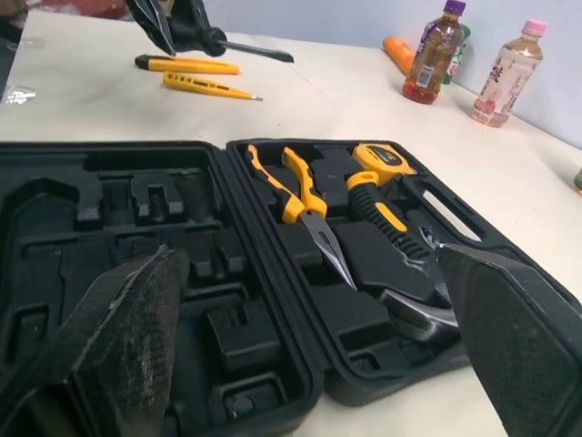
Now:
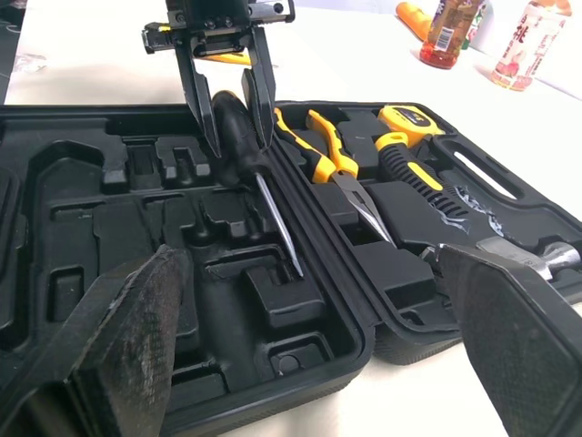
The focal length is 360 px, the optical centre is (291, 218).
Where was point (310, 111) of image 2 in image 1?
[285, 149]
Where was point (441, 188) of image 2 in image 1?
[405, 229]
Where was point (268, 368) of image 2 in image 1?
[222, 410]
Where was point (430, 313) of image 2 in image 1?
[385, 355]
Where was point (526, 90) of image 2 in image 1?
[503, 126]
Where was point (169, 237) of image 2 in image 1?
hidden
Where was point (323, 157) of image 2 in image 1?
[293, 196]
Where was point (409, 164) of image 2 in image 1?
[377, 204]
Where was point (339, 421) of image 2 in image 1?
out of view
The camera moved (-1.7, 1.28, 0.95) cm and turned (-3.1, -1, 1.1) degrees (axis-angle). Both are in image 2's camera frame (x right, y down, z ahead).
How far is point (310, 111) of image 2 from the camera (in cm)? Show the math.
In image 1: (285, 149)
Lens distortion: small
With the camera's turn undone = (285, 149) rotated by (3.1, 1, -1.1) degrees = (290, 129)
Parallax in x = 290 - 310 = -20 px
Pixels from centre = 290 - 291 = -1 px
Depth = (focal length · move right - pixels from centre · move ahead) / parallax = (360 · (-1.7) - (-1) · 0.95) / (-20) = (-612 - (-0.95)) / (-20) = -611.05 / (-20) = 30.6 cm
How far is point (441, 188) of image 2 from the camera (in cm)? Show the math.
In image 1: (405, 229)
Lens distortion: small
With the camera's turn undone = (405, 229) rotated by (3.1, 1, -1.1) degrees = (412, 207)
Parallax in x = 412 - 441 = -29 px
Pixels from centre = 412 - 291 = 121 px
Depth = (focal length · move right - pixels from centre · move ahead) / parallax = (360 · (-1.7) - 121 · 0.95) / (-29) = (-612 - 114.95) / (-29) = -726.95 / (-29) = 25.1 cm
